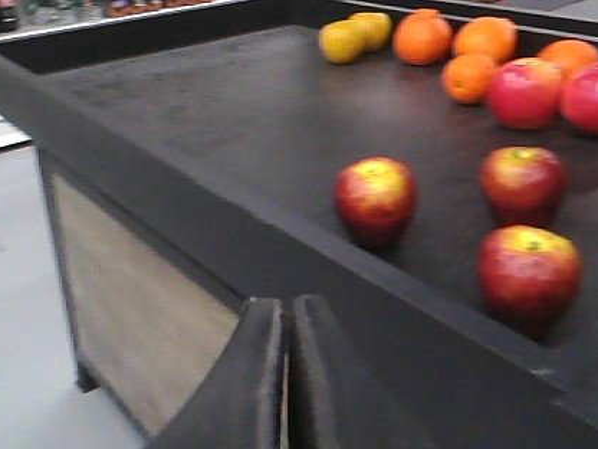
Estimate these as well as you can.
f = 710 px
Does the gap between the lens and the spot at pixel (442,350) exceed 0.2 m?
Yep

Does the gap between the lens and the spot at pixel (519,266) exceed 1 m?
Nope

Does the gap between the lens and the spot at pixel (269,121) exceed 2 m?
Nope

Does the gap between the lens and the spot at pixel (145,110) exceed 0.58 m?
Yep

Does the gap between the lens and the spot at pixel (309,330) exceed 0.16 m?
Nope

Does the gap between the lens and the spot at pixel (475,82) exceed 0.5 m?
Yep

